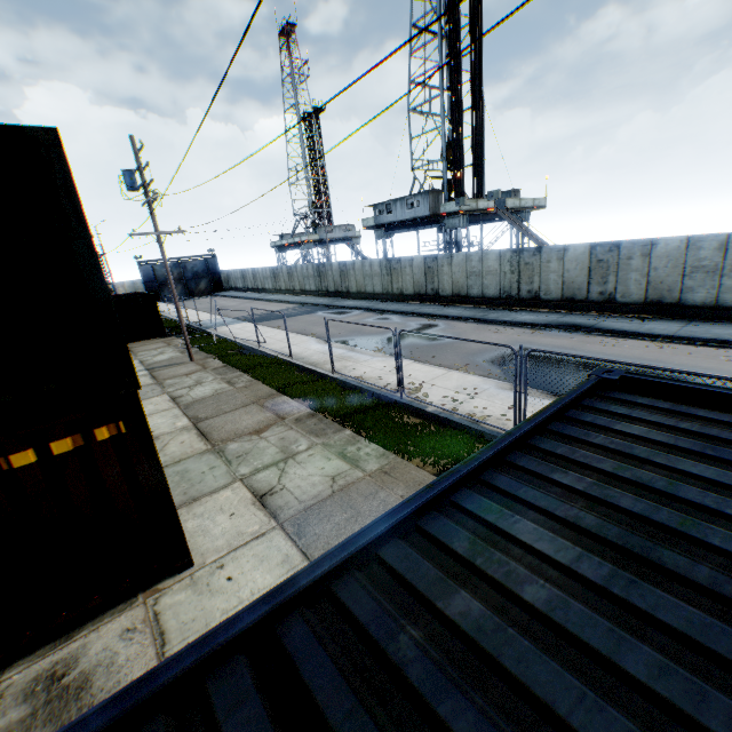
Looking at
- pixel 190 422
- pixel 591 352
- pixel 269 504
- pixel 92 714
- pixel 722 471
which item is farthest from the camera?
pixel 591 352

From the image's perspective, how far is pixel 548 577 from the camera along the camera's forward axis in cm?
172

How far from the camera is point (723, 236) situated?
46.6ft

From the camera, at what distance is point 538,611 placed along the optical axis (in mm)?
1554

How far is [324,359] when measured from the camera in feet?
52.3

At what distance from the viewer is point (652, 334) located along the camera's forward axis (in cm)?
1438

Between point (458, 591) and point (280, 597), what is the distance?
2.63ft

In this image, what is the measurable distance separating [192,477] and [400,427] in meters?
5.04

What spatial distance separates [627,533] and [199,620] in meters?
5.27

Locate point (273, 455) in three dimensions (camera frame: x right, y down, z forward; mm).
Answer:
(-2183, 2129, 8680)

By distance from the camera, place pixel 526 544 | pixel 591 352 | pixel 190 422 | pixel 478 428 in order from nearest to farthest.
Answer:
pixel 526 544 < pixel 478 428 < pixel 190 422 < pixel 591 352

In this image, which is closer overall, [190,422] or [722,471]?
[722,471]

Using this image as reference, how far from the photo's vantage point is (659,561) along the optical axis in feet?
5.61

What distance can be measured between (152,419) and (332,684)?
12.3m

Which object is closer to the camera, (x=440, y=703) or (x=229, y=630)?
(x=440, y=703)

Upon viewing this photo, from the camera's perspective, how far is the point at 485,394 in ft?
35.0

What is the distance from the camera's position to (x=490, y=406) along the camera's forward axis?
9875 millimetres

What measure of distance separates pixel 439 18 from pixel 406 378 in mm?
10342

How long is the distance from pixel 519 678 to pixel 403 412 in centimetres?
924

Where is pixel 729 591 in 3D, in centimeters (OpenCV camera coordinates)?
(153, 95, 154)

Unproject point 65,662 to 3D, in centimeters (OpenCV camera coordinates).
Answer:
(-370, 366, 452)

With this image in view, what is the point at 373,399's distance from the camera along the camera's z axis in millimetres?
11266
